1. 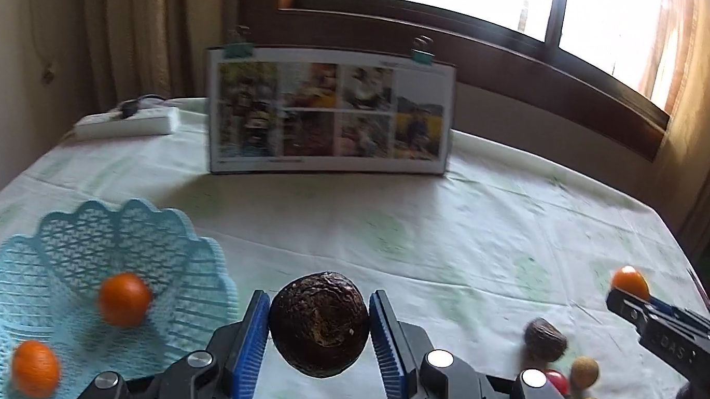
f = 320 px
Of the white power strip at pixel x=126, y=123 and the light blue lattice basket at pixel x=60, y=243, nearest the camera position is the light blue lattice basket.
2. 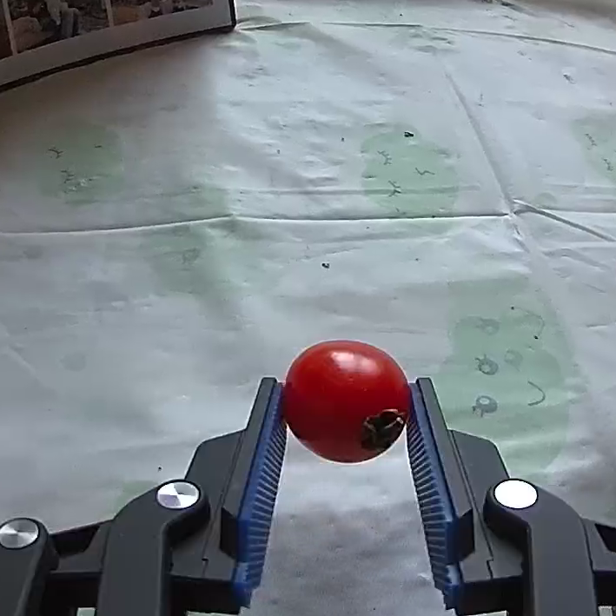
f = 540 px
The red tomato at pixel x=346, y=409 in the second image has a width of 27 mm.
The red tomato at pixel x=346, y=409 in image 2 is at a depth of 108 mm.
